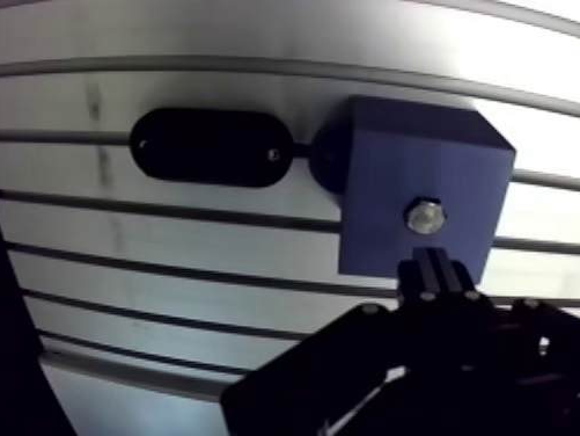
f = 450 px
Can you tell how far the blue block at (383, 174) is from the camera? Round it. 19 centimetres
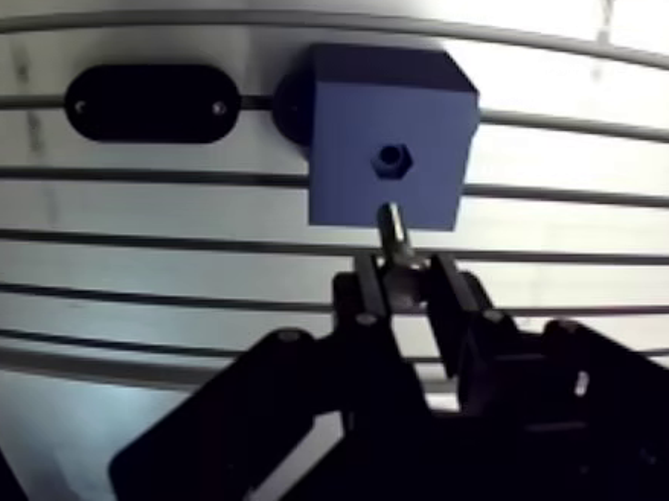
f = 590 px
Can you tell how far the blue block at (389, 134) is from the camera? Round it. 26 centimetres
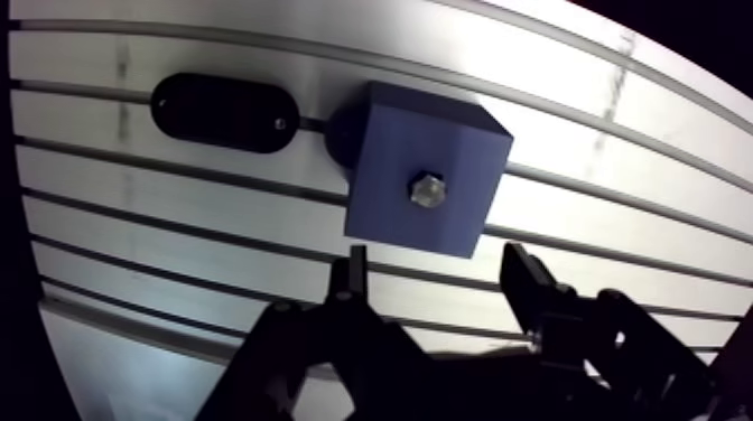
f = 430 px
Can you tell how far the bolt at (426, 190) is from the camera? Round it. 22 centimetres
